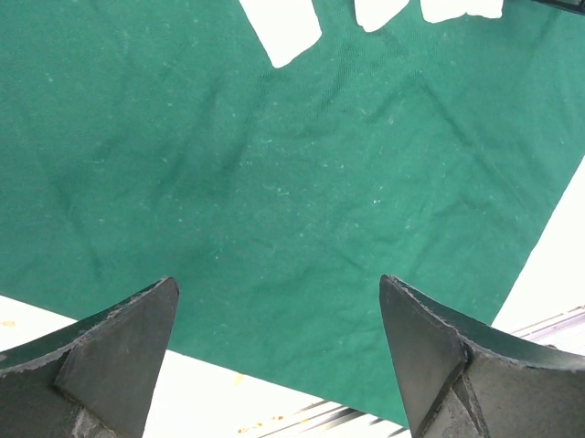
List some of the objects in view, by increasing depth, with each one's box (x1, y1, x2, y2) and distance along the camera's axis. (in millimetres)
1. green cloth: [0, 0, 585, 423], 223 mm
2. white fabric piece: [239, 0, 322, 68], 248 mm
3. white fabric piece: [493, 159, 585, 331], 518 mm

